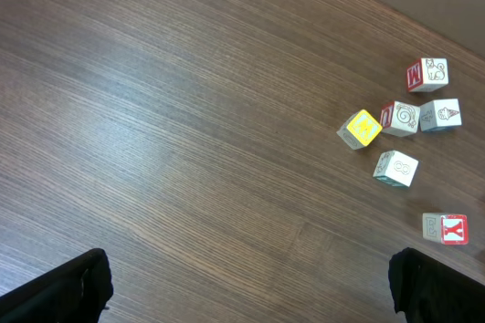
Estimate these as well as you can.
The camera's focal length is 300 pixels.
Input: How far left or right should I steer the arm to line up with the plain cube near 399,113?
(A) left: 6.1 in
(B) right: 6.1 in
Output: B
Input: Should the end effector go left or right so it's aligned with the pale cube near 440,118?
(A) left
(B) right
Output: B
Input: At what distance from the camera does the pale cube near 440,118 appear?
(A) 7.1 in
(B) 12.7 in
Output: B
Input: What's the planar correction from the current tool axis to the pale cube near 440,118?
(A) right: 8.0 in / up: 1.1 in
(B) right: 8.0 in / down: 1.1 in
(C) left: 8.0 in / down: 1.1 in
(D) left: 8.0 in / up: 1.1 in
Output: B
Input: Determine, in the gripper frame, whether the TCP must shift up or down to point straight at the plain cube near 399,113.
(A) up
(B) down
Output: B
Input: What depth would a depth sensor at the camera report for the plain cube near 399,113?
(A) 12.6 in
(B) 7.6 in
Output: A
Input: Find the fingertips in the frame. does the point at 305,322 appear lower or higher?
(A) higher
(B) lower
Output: B
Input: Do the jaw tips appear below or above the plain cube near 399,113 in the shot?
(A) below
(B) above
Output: A
